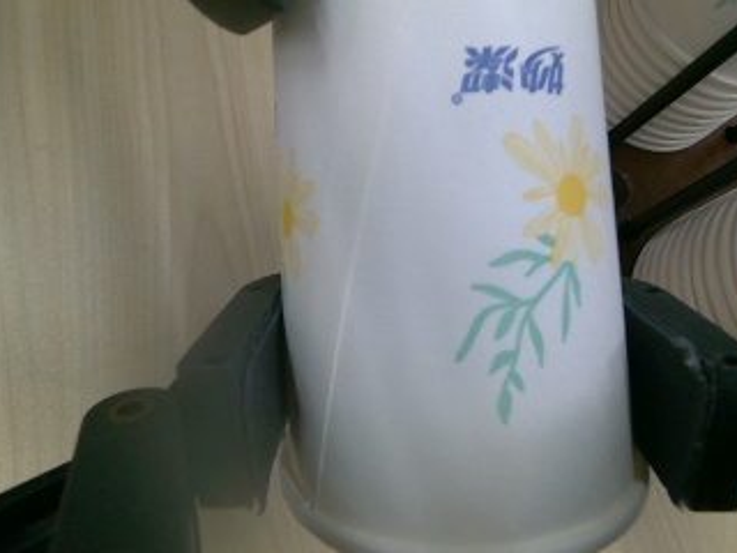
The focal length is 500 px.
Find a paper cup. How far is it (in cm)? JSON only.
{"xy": [445, 286], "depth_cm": 5.4}
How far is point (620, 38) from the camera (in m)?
0.179
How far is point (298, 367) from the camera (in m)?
0.066
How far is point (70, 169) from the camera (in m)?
0.176
